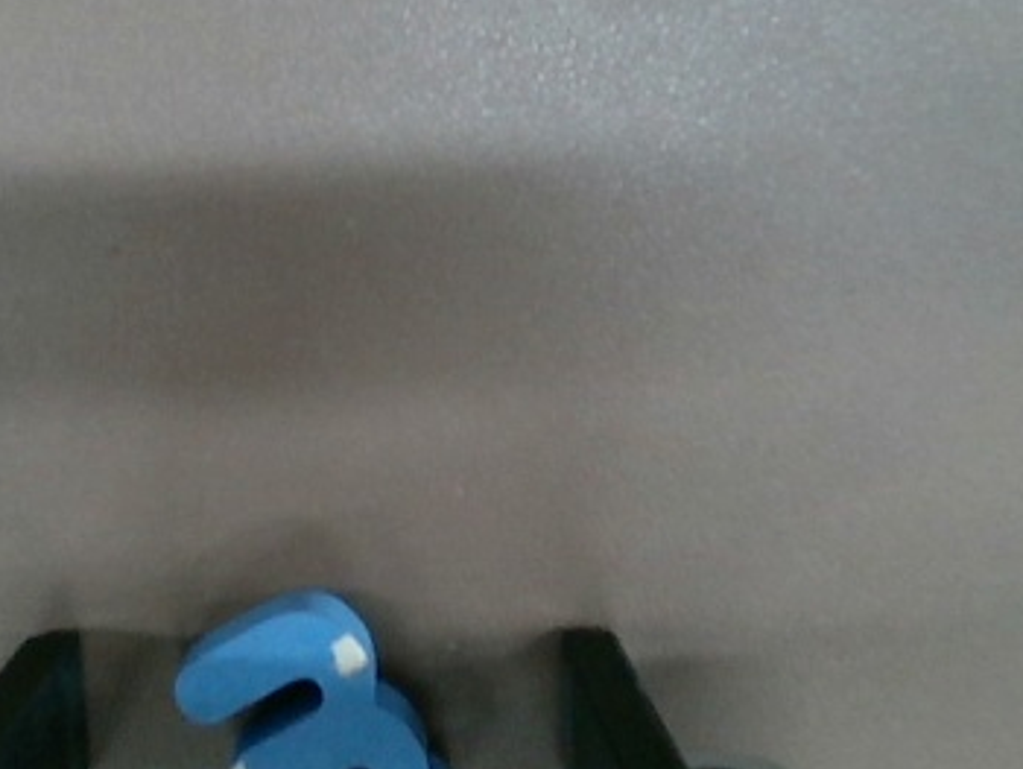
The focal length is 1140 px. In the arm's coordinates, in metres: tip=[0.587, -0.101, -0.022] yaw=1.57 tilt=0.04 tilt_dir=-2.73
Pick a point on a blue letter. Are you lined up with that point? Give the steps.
Blue letter: pixel (322, 741)
Where the gripper would land: (320, 673)
Gap right in the picture ≈ 0.002 m
Gap up in the picture ≈ 0.001 m
Picture right, in the arm's axes = (cos(yaw), sin(yaw)) = (cos(1.57), sin(1.57)) = (0.001, 1.000)
Picture up, in the arm's axes = (-sin(yaw), cos(yaw)) = (-1.000, 0.001)
Move = gap right × picture right + gap up × picture up = 0.002 × (0.001, 1.000) + 0.001 × (-1.000, 0.001) = (-0.001, 0.002) m
Target = tip + move = (0.587, -0.101) + (-0.001, 0.002) = (0.586, -0.099) m
Distance to move = √((-0.001)² + 0.002²) = 0.002 m
Lined up (within 0.02 m)? 0.002 < 0.02, so yes
